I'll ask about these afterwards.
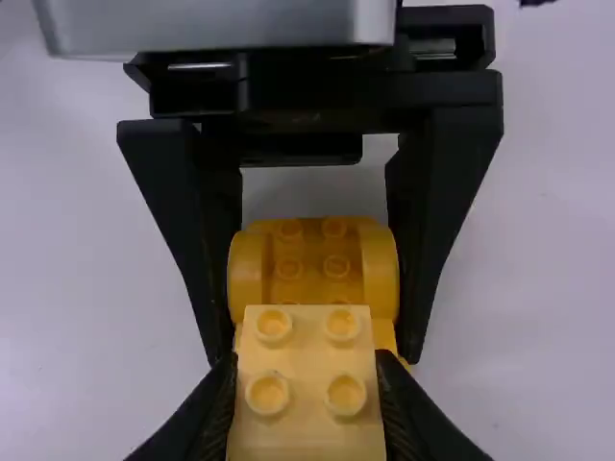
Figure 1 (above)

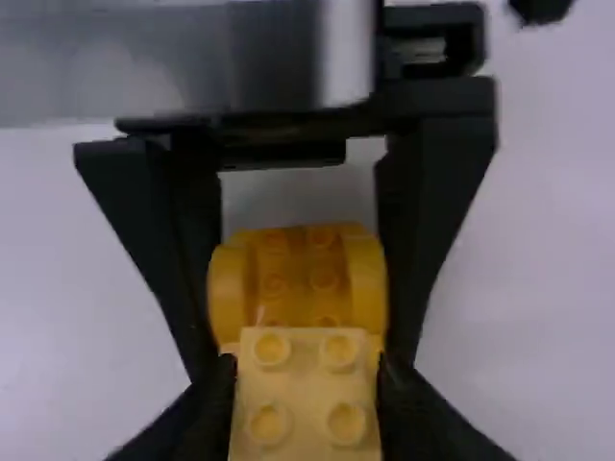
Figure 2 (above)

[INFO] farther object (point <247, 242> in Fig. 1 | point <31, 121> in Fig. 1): point <31, 121> in Fig. 1
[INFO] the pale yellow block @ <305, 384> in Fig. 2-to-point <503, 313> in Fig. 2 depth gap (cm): 5.0
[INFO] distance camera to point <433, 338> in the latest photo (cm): 13.5
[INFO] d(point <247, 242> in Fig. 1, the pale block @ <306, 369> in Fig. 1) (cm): 4.7
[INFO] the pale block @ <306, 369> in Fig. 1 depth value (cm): 8.3
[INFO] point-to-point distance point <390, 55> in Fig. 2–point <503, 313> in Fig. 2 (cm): 10.1
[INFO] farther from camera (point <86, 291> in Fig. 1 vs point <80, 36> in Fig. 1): point <86, 291> in Fig. 1
